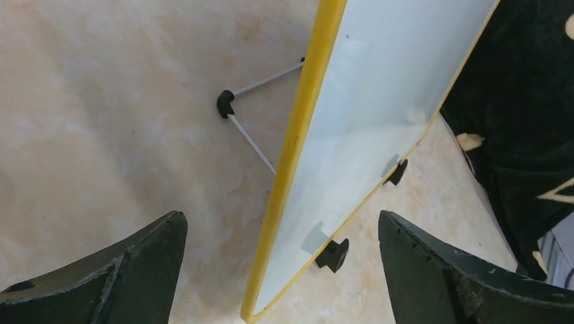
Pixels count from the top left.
From the lens, the spot at column 327, row 90 is about 12.0 cm away.
Seen from the camera, the spot at column 301, row 157 lies at a depth of 13.2 cm.
Seen from the camera, the spot at column 150, row 307 lies at a depth of 10.6 cm.
